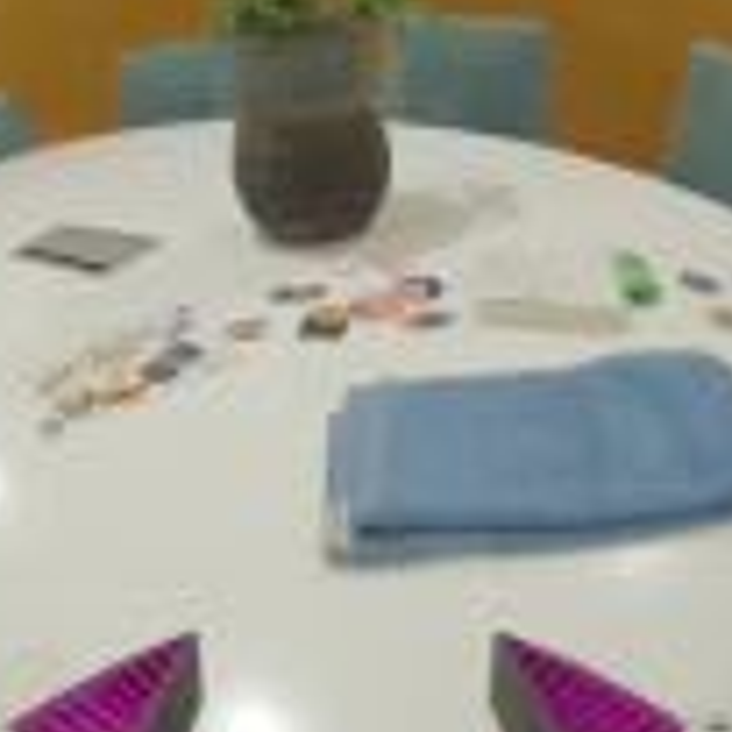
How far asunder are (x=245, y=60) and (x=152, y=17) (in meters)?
2.750

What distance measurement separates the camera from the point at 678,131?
1.213 metres

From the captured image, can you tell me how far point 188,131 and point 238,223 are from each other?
766mm

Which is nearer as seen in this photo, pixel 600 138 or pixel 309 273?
pixel 309 273

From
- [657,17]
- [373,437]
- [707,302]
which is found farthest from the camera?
[657,17]

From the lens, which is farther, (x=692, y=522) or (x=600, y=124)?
(x=600, y=124)

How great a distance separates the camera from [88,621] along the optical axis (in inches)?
13.79

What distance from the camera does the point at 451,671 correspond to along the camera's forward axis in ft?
1.028

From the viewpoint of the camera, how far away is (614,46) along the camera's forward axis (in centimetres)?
220.7

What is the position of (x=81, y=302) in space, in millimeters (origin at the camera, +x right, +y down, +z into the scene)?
(-356, -85, 724)

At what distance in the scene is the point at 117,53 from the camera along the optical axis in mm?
2838

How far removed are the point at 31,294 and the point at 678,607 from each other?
827mm

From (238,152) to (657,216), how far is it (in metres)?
0.580

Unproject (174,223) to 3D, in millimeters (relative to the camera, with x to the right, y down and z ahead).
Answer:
(-293, -222, 912)

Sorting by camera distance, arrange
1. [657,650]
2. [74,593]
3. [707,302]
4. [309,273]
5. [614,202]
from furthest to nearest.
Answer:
1. [614,202]
2. [309,273]
3. [707,302]
4. [74,593]
5. [657,650]

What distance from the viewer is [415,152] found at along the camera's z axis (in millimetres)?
1101

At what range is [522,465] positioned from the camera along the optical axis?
42.0 centimetres

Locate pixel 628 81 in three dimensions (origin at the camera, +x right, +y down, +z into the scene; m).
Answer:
(1.106, -1.213, 2.257)

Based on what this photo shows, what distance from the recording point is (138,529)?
41.6 centimetres

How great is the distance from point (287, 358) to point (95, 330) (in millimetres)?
248

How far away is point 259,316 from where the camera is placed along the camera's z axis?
2.122 feet

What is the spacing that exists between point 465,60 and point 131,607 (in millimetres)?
1559
